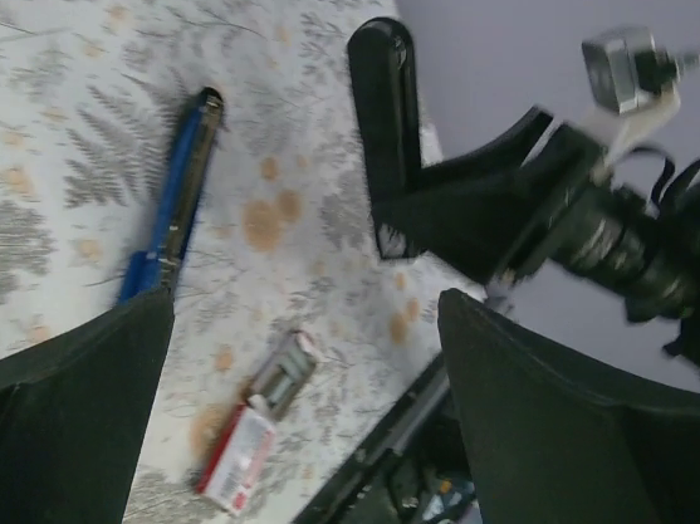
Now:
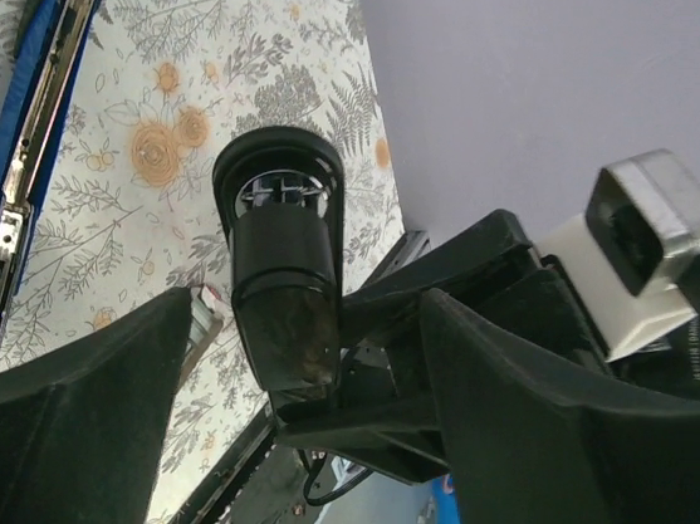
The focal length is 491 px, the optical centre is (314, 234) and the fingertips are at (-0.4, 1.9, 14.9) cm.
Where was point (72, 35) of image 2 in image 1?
[204, 143]
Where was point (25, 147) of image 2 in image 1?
[176, 220]
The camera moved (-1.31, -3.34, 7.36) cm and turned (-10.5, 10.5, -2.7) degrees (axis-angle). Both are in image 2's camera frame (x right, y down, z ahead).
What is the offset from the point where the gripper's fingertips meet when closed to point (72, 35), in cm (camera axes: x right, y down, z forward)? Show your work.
In image 1: (204, 143)
Lens distortion: small, but the point shifts too little to triangulate reliably
Estimated depth ≈ 25.5 cm
Right of the camera ≈ -12.8 cm
Down from the camera ≈ -10.5 cm
Offset = (right, down, depth) - fingertips = (-12.8, -10.5, 25.5) - (-0.4, 1.9, 14.9) = (-12.4, -12.4, 10.6) cm
Between the fingers? no
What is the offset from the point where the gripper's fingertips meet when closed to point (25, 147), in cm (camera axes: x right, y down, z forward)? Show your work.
In image 1: (176, 220)
Lens distortion: too large to triangulate
Estimated depth ≈ 23.6 cm
Right of the camera ≈ -14.1 cm
Down from the camera ≈ -4.2 cm
Offset = (right, down, depth) - fingertips = (-14.1, -4.2, 23.6) - (-0.4, 1.9, 14.9) = (-13.7, -6.1, 8.7) cm
Between the fingers? no
